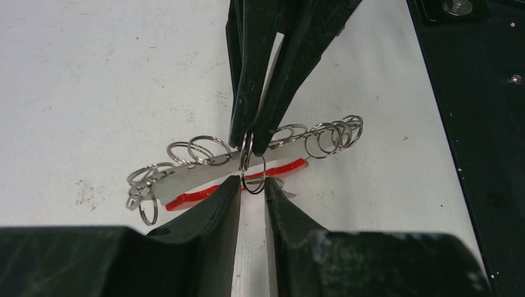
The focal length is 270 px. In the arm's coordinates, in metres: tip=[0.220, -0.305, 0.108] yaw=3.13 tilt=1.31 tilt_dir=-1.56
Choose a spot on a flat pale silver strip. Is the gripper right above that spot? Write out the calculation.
Flat pale silver strip: pixel (192, 176)
Where the gripper would land: (266, 215)
Offset right in the picture ≈ -0.034 m
Offset up in the picture ≈ 0.004 m
Picture right, in the arm's axes = (cos(yaw), sin(yaw)) = (cos(3.13), sin(3.13)) = (-1.000, 0.012)
Picture up, in the arm's axes = (-sin(yaw), cos(yaw)) = (-0.012, -1.000)
Move = offset right × picture right + offset up × picture up = -0.034 × (-1.000, 0.012) + 0.004 × (-0.012, -1.000) = (0.034, -0.004) m
New position = tip + move = (0.220, -0.305) + (0.034, -0.004) = (0.254, -0.309) m
Distance to move = √(0.034² + (-0.004)²) = 0.034 m
Lined up (within 0.02 m)? 0.034 ≥ 0.02, so no
